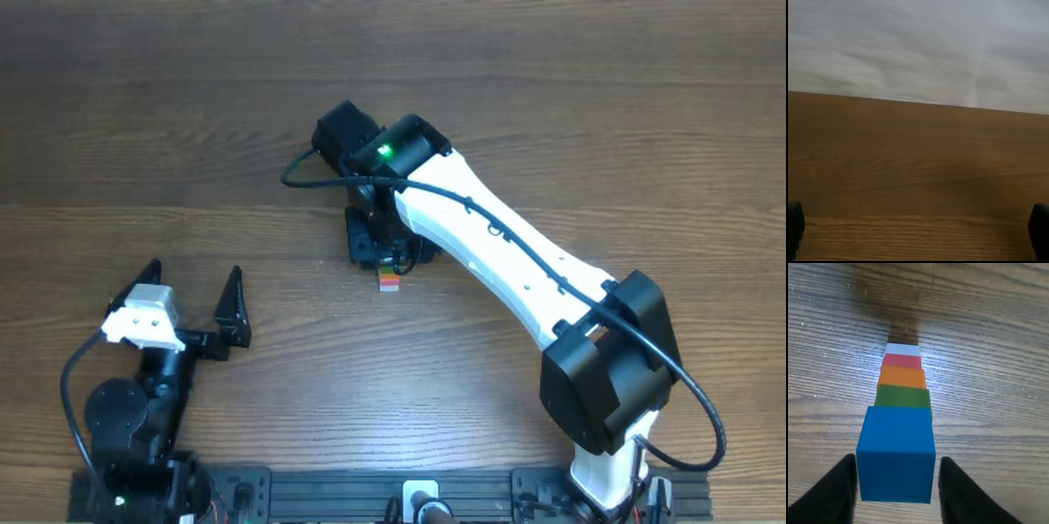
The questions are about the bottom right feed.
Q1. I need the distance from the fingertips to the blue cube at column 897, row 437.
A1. 2.0 centimeters

